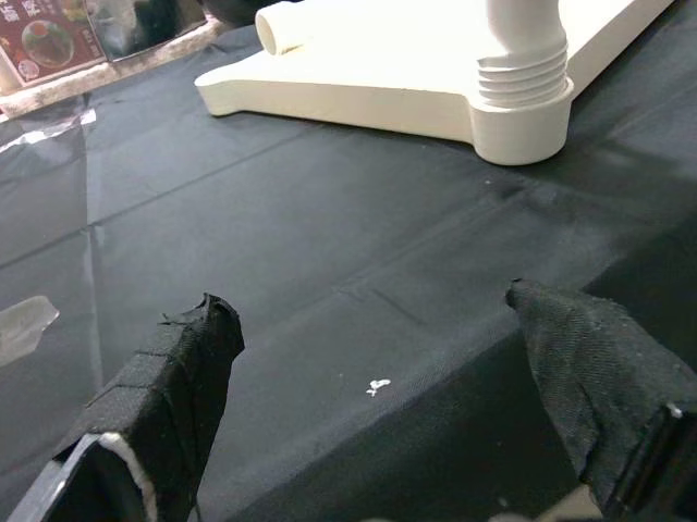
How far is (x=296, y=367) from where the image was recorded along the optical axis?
0.569 feet

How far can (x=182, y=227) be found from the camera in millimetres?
289

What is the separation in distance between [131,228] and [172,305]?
0.109 meters

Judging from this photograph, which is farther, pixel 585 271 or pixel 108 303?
pixel 108 303

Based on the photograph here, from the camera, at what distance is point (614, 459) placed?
0.069 m

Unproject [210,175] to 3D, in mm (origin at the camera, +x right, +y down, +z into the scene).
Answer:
(-108, -67, 343)

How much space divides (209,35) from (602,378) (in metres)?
1.179

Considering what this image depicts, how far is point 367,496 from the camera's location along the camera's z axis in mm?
141

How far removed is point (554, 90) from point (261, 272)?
17.2cm

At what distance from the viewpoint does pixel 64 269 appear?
283mm

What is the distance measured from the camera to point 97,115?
58.4cm

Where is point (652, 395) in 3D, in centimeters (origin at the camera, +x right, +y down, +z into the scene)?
(4.2, 1.8, 6.2)

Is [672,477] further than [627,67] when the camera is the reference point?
No

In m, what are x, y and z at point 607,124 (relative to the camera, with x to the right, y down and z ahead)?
(0.146, -0.079, 0.253)

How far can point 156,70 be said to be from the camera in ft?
2.428

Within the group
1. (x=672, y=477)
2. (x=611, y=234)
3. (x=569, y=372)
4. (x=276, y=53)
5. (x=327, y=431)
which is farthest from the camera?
(x=276, y=53)

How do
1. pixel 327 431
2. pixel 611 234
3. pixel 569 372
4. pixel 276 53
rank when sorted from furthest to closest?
pixel 276 53
pixel 611 234
pixel 327 431
pixel 569 372

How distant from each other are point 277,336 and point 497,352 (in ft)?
0.291

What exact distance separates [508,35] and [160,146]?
33.6 cm

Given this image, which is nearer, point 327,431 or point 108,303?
point 327,431

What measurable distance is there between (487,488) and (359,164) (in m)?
0.208

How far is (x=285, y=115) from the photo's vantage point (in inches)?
15.91

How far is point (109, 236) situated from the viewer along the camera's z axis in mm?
304
